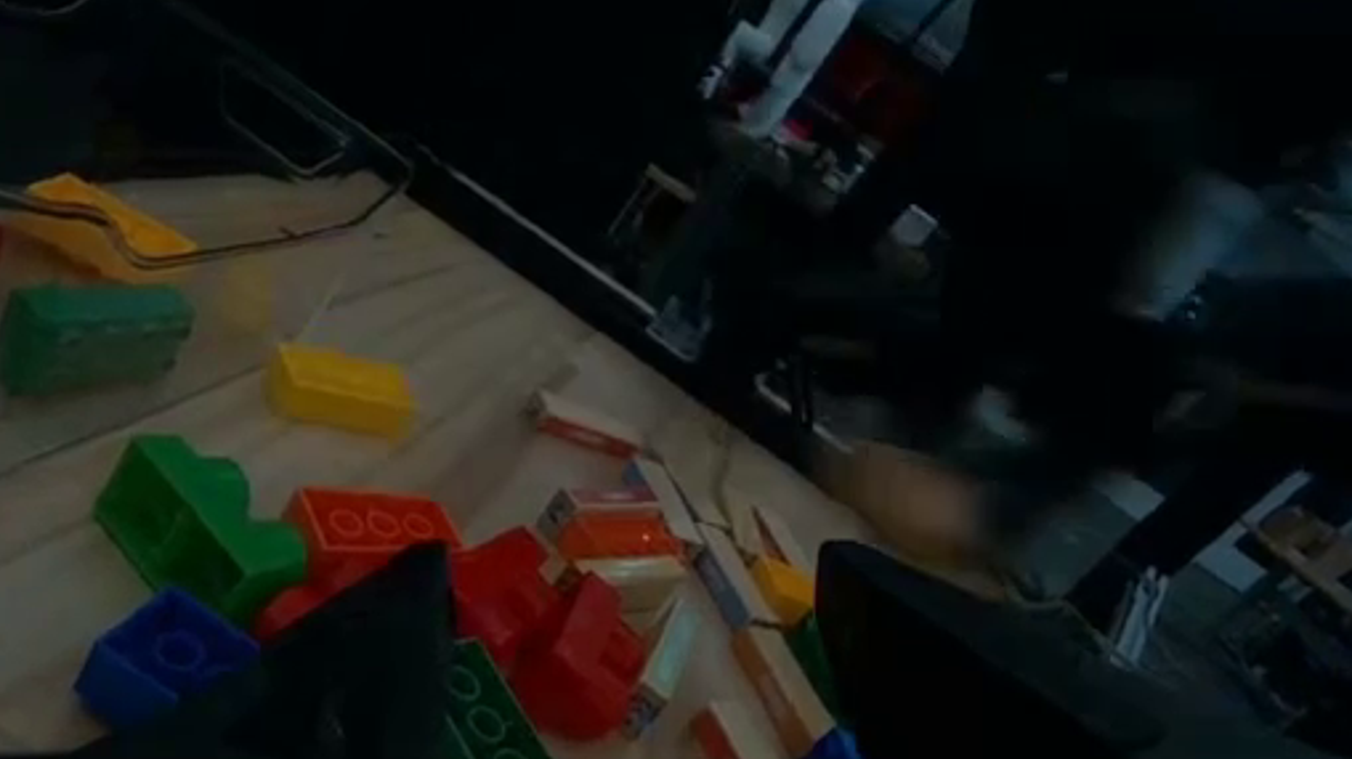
Prompt: To reach the green brick seen at <171, 508> from the image centre, should the gripper move towards or away from the image's left edge? Format: JSON
Response: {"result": "towards"}

Prompt: A list sorted from nearest to farthest from the camera puts the yellow brick seen at <336, 388> before the blue brick seen at <176, 648>. Is that order wrong or correct? Format: JSON
Response: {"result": "wrong"}

Prompt: If pixel size alone were used to judge real size, would that method overestimate or underestimate the yellow brick seen at <336, 388> relative to the blue brick seen at <176, 648>? Format: JSON
Response: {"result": "underestimate"}

